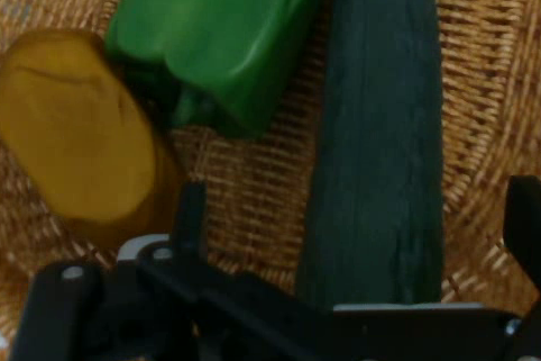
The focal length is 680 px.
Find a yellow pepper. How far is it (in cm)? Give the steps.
Location: (82, 133)
Endpoints: (30, 179), (139, 104)
Size in the image = sqrt((139 - 30)^2 + (179 - 104)^2) = 132 px
Physical size ≈ 4.4 cm
Depth = focal length * physical size / size in the image = 680 * 4.4 / 132 = 22.7 cm
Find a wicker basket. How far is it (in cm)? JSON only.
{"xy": [513, 20], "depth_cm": 27.6}
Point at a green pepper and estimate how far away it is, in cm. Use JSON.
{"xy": [220, 8], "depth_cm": 22.7}
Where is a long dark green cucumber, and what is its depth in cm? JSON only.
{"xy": [378, 111], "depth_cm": 20.0}
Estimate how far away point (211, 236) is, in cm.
27.3
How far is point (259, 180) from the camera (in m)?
0.276
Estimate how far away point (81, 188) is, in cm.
22.5
